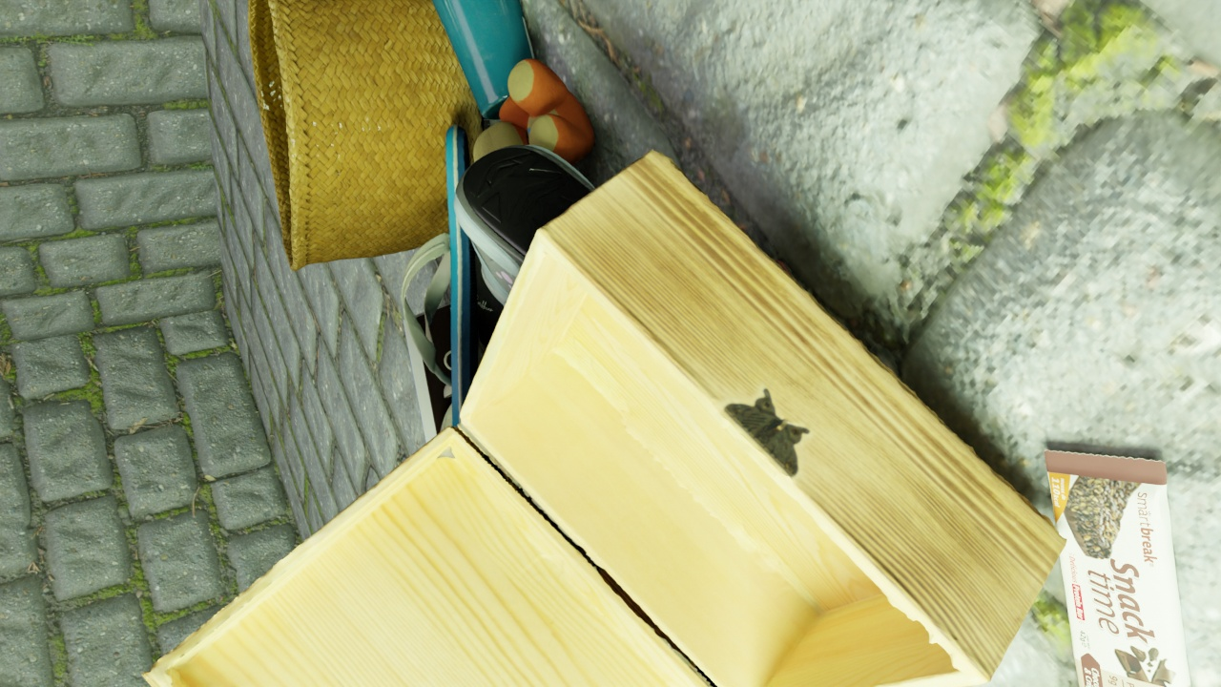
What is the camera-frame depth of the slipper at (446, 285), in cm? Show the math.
Opposite edges: (446, 133), (446, 428)
Physical span across the view ≈ 27.4 cm
Apparent span = 428 − 133 = 295 px
Focal length ≈ 880 px
Depth = focal length × physical span ÷ apparent span = 880 × 27.4 ÷ 295 = 81.7 cm
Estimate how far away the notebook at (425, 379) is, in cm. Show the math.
Opposite edges: (422, 314), (424, 439)
Physical span across the view ≈ 14.6 cm
Apparent span = √((424 − 422)² + (439 − 314)²) = 125 px
Depth = focal length × physical span ÷ apparent span = 880 × 14.6 ÷ 125 = 102.8 cm
